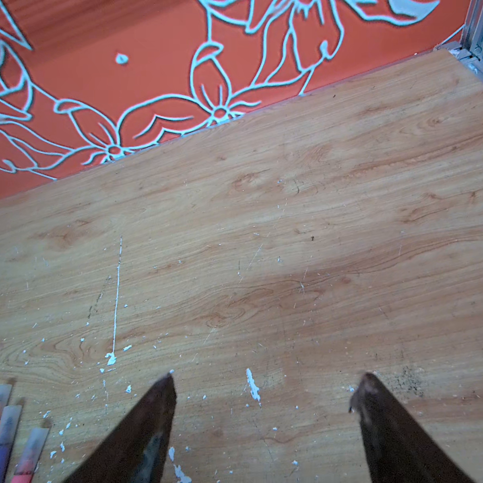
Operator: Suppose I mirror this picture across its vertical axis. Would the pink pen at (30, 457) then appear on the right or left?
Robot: right
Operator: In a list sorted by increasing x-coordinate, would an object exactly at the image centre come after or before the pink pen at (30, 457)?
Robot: after
